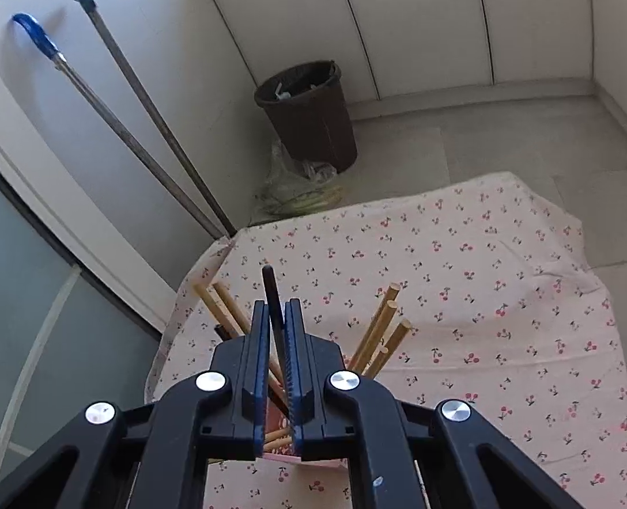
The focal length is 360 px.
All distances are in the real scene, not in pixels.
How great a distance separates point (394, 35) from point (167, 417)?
3.652 ft

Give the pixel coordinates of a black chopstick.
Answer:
(274,312)

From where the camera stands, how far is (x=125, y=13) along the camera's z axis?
0.56 meters

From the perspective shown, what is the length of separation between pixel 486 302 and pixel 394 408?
14.29 inches

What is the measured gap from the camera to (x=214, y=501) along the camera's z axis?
328 mm

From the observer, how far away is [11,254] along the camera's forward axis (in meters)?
0.30

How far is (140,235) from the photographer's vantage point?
2.043 ft

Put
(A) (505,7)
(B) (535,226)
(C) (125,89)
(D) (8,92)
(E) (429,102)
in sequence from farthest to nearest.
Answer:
(E) (429,102) → (A) (505,7) → (C) (125,89) → (B) (535,226) → (D) (8,92)

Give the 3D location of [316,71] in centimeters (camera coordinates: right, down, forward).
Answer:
(1.8, -55.6, 98.6)

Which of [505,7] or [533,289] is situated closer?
[533,289]

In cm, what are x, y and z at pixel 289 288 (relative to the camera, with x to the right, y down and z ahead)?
(-3.3, 4.8, 49.5)

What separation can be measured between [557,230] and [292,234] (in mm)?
416

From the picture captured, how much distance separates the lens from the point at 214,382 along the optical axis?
7.5 centimetres

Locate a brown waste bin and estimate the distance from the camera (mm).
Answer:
[309, 113], 874 mm

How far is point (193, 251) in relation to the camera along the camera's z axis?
77.2cm

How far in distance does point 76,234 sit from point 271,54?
2.952ft

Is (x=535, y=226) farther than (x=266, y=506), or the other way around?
(x=535, y=226)

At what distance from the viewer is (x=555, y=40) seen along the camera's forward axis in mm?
766

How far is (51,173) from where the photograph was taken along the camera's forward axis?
0.34 m
